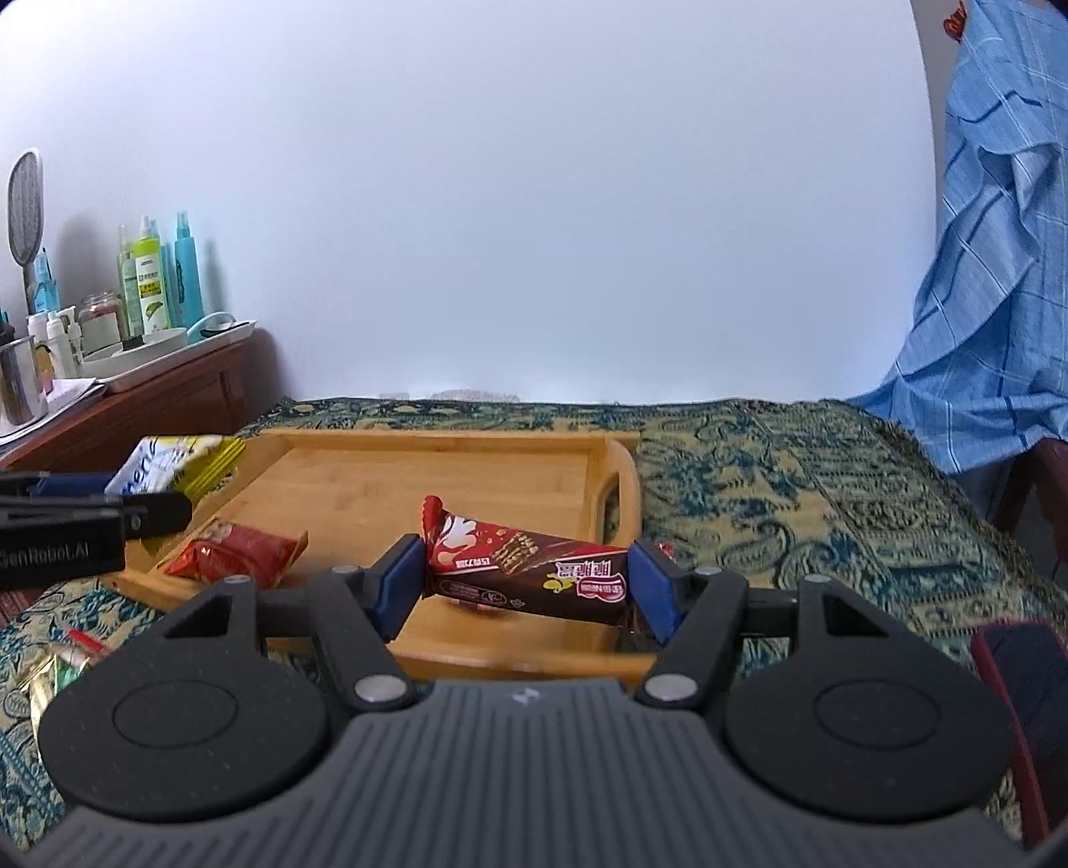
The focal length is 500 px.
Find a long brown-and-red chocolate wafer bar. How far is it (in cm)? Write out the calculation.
Pixel: (480, 561)
Edges: (513, 609), (534, 532)
Span in pixels = √((534 - 513)² + (609 - 532)²) = 80 px
Physical span ≈ 2.4 cm
Distance = focal length · physical span / span in pixels = 500 · 2.4 / 80 = 15.0 cm
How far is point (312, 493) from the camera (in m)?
0.375
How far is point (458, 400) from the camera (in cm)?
66.4
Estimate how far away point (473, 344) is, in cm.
65.4
